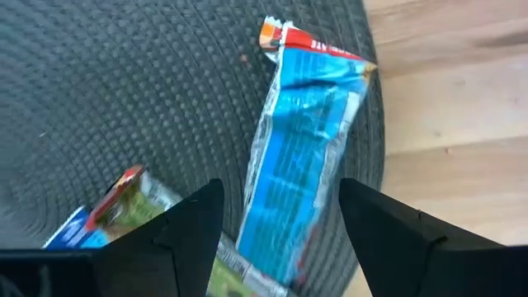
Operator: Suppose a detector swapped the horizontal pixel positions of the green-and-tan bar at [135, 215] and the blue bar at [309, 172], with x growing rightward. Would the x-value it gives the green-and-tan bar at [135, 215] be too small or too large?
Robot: too large
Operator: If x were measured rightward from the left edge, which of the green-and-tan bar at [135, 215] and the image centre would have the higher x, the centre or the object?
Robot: the centre
